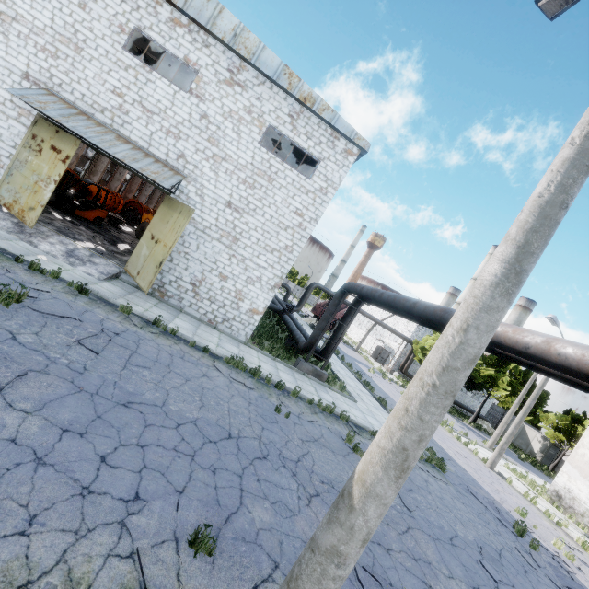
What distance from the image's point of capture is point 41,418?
4543 mm

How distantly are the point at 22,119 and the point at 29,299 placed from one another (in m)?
9.41

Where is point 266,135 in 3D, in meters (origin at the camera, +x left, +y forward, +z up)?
(1.70, 17.83, 9.61)

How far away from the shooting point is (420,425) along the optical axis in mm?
2816

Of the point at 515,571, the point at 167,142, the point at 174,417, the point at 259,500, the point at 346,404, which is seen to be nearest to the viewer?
the point at 259,500

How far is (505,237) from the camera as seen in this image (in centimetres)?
296

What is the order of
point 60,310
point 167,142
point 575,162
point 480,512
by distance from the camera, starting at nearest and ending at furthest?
point 575,162 → point 60,310 → point 480,512 → point 167,142

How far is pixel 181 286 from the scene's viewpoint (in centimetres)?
1381

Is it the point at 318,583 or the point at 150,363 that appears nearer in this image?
the point at 318,583

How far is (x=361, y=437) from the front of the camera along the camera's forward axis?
1138 centimetres

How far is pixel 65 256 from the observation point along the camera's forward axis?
11.5 metres

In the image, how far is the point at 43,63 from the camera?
11695 mm

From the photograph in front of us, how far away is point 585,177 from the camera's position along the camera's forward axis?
2797mm

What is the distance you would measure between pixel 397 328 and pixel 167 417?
43.2 m

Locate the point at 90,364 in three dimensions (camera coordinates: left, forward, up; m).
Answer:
(4.42, 6.39, -1.53)

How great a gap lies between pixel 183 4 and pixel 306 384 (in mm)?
16911

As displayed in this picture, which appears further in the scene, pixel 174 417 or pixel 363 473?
pixel 174 417

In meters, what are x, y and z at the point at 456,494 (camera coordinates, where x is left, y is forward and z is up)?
(-6.22, 11.34, -7.71)

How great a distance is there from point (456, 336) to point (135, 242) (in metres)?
23.0

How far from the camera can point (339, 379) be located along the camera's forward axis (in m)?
18.2

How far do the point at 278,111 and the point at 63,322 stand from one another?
12033 mm

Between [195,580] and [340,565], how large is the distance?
2.06 metres

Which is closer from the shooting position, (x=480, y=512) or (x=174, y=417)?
(x=174, y=417)
